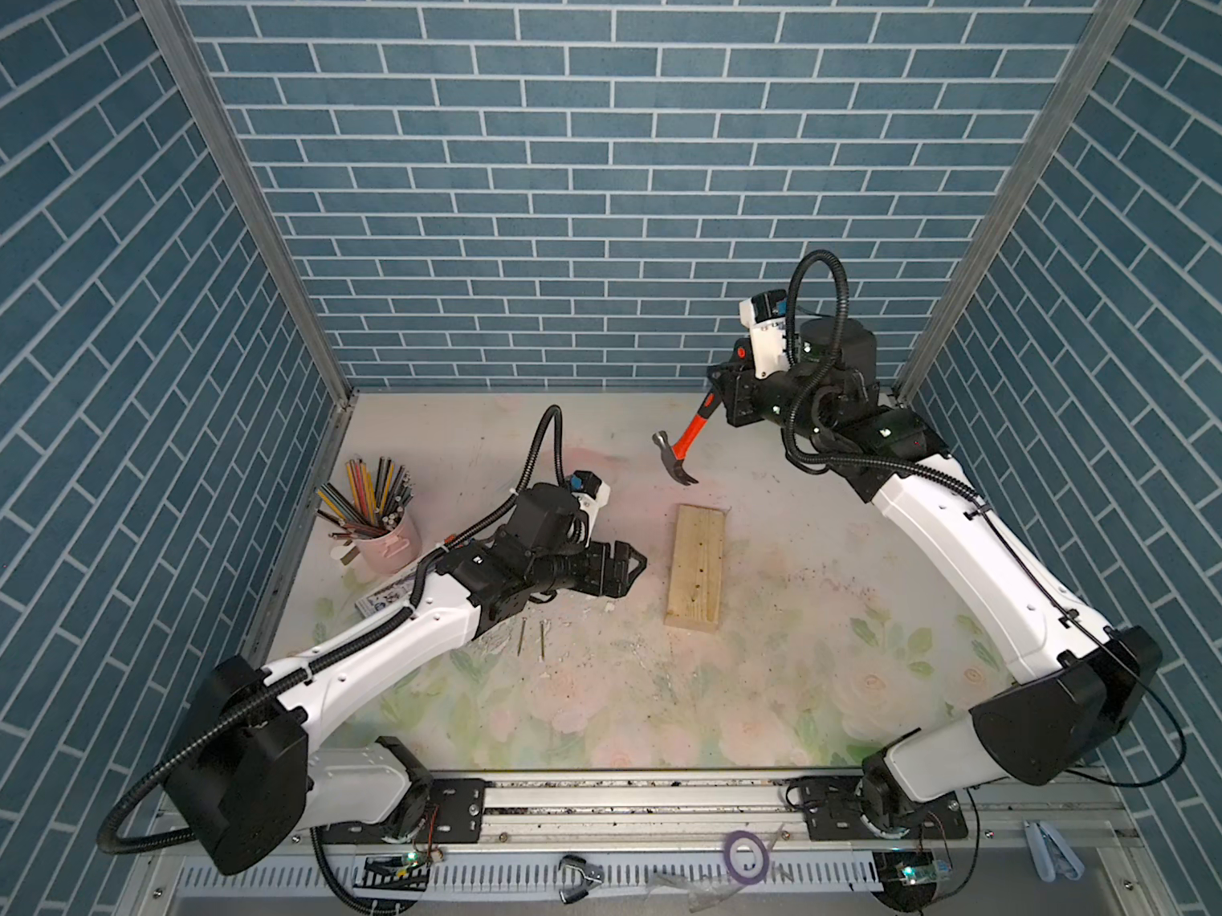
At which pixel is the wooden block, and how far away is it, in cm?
(694, 600), 89.8 cm
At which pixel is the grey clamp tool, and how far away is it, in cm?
(1052, 856), 71.1 cm
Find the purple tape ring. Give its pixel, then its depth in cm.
(732, 836), 74.1 cm
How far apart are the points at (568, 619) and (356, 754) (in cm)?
37.7
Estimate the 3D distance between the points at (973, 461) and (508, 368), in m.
0.900
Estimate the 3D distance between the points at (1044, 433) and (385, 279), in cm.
110.6
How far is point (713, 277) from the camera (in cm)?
106.5
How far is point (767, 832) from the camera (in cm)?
74.0
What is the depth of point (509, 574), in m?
0.597
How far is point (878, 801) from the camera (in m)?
0.662
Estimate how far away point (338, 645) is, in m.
0.476
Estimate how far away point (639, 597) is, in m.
0.946
